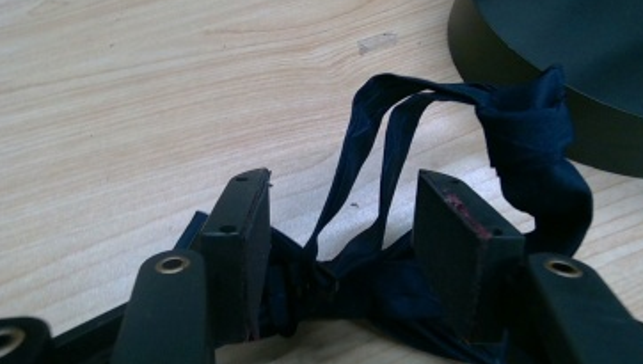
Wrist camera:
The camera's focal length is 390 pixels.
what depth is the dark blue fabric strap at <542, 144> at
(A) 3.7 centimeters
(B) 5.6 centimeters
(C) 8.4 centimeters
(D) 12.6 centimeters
C
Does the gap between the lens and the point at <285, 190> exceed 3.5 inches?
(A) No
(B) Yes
B
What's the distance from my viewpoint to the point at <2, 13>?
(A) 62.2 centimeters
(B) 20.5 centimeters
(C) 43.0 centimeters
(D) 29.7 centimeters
B
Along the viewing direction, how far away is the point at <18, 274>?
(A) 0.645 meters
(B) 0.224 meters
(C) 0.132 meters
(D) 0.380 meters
C
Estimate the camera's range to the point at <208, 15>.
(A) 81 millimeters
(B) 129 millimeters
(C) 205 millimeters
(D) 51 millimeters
C
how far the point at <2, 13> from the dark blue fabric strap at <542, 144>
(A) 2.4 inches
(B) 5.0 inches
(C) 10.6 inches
C
